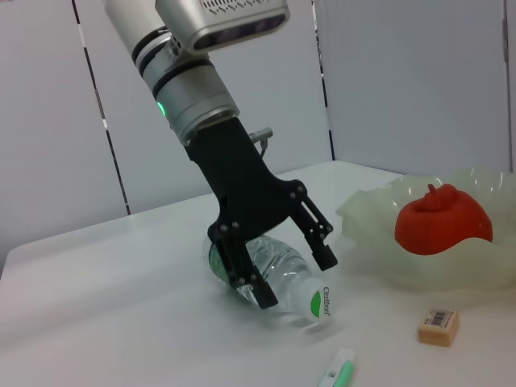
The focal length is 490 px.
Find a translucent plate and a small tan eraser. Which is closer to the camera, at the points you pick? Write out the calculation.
Translucent plate: at (477, 264), depth ≈ 38.2 cm
Small tan eraser: at (438, 330), depth ≈ 34.7 cm
Compare the depths: 34.7 < 38.2
Closer: small tan eraser
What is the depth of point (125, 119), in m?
0.829
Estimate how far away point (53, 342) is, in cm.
45.4
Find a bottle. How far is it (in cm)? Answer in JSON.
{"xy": [301, 293], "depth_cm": 38.5}
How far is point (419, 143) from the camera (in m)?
0.732
